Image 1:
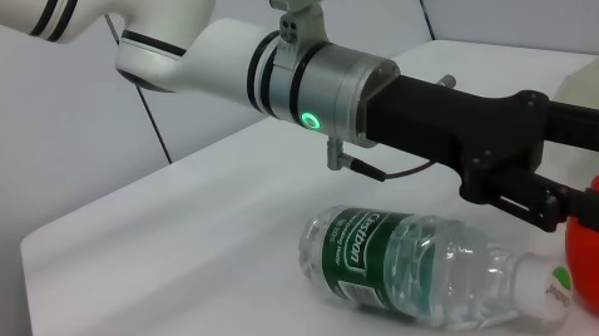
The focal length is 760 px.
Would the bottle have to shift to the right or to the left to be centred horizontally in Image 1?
left
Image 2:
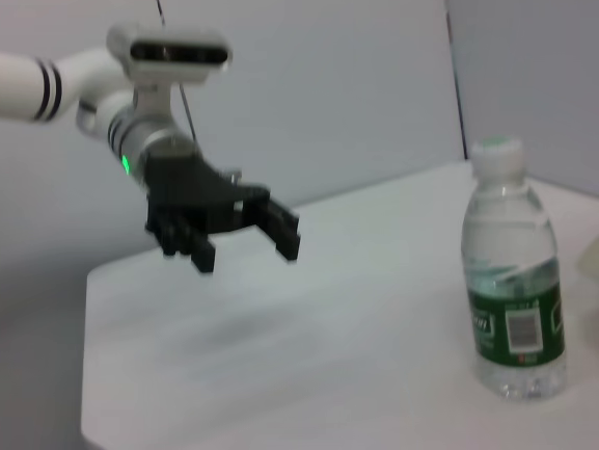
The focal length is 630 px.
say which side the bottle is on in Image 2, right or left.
right
